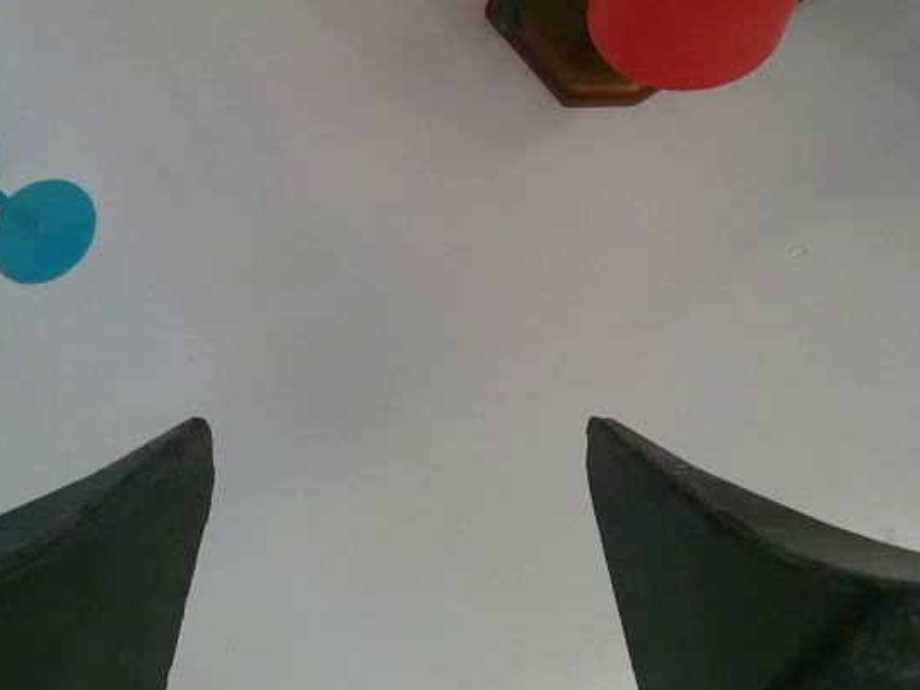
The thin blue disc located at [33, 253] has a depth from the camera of 42.9 centimeters.
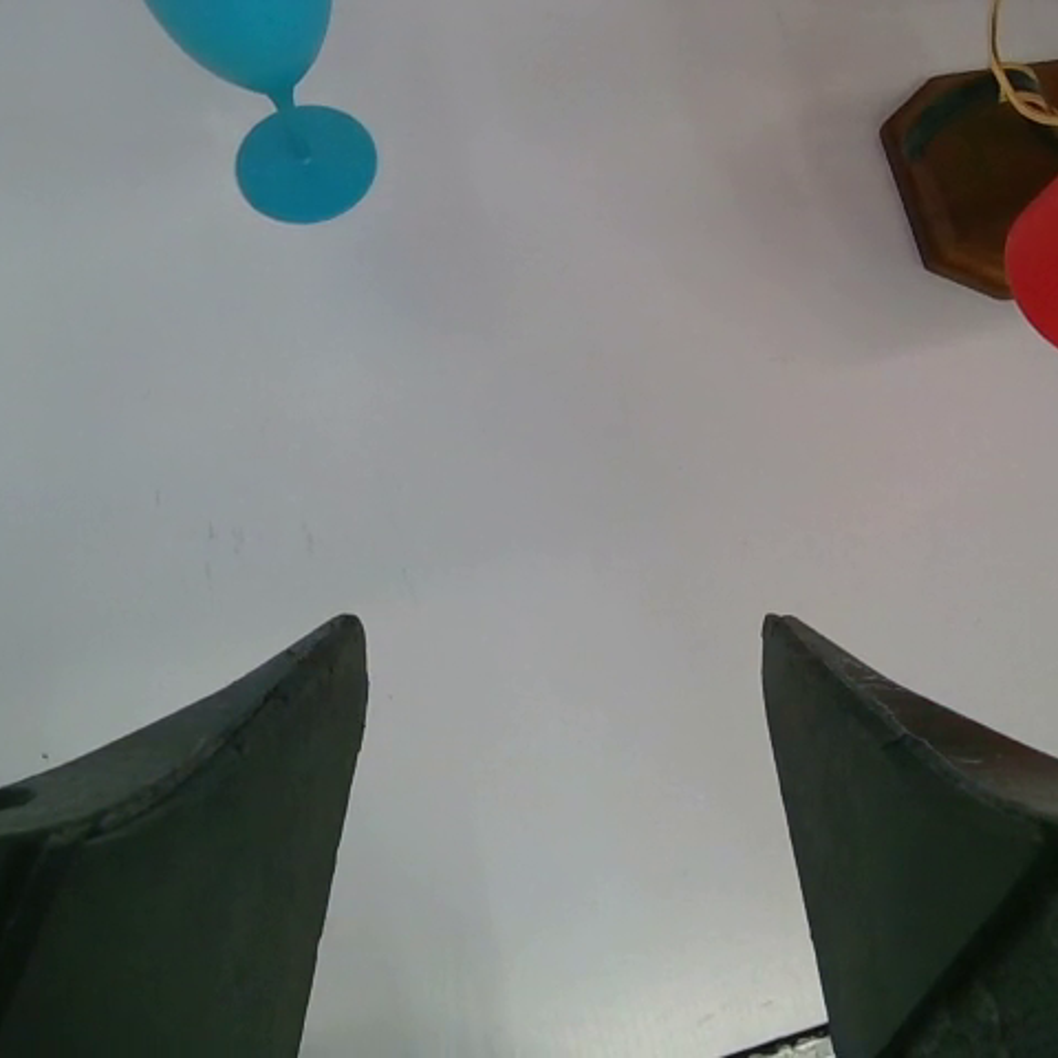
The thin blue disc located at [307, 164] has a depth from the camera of 45.5 centimeters.
